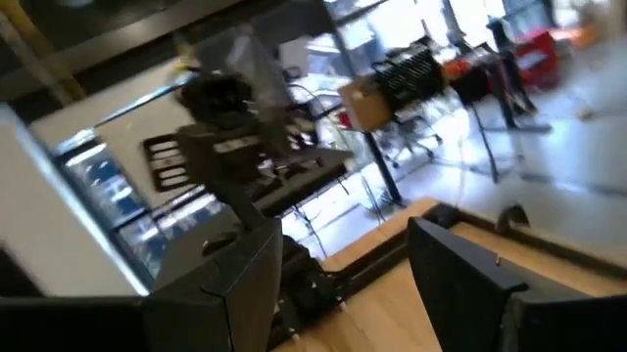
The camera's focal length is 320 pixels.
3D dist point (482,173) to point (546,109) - 1.20 metres
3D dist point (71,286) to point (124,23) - 2.48 metres
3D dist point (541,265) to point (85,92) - 3.64 metres
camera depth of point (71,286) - 2.89 metres
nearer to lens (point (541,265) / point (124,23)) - point (541,265)
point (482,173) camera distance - 2.58 metres
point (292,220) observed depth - 3.51 metres
